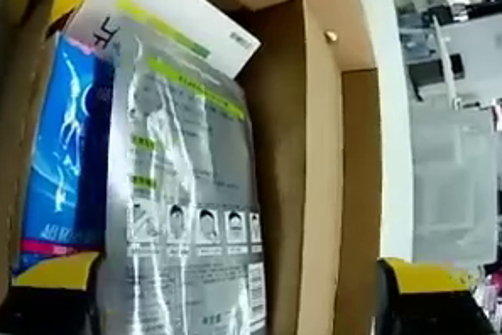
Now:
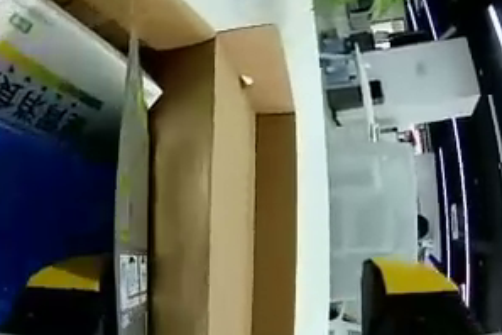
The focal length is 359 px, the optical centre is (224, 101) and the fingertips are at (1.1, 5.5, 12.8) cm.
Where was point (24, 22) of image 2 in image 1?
out of view
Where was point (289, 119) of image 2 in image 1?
[372, 75]
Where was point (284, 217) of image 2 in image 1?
[370, 171]
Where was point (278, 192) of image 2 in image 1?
[364, 150]
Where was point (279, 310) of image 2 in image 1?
[362, 268]
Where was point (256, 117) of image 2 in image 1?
[342, 74]
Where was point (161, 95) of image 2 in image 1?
[259, 47]
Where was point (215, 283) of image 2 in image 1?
[307, 235]
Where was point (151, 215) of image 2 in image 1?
[253, 157]
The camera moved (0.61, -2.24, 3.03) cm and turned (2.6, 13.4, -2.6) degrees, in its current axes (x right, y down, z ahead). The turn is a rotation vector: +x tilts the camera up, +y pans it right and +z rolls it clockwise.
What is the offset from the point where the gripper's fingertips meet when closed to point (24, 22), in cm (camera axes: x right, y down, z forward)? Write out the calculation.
Same point in image 1: out of view, so can't triangulate
Depth ≈ 13.4 cm
Right of the camera ≈ -8.6 cm
Down from the camera ≈ -3.4 cm
Offset = (right, down, depth) - fingertips = (-8.6, -3.4, 13.4) - (1.1, 5.5, 12.8) = (-9.7, -8.9, 0.6) cm
If I closed now, would that point be between the fingertips? no
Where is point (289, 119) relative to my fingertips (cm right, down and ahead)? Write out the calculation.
Same point in image 1: (372, 75)
Lens distortion: small
With the camera's turn undone = (372, 75) rotated by (-2.6, -13.4, 2.6) degrees = (281, 97)
Parallax in y = 97 - 119 = -22 px
Pixels from centre = 97 - 101 = -4 px
Depth = (focal length * move down - pixels from centre * move ahead) / parallax = (359 * (-2.24) - (-4) * 3.03) / (-22) = (-804.16 - (-12.12)) / (-22) = -792.04 / (-22) = 36.0 cm
Right of the camera ≈ 6.7 cm
Down from the camera ≈ 1.9 cm
Offset = (right, down, depth) - fingertips = (6.7, 1.9, 36.0) - (1.1, 5.5, 12.8) = (5.6, -3.6, 23.2) cm
If I closed now, would that point be between the fingertips? no
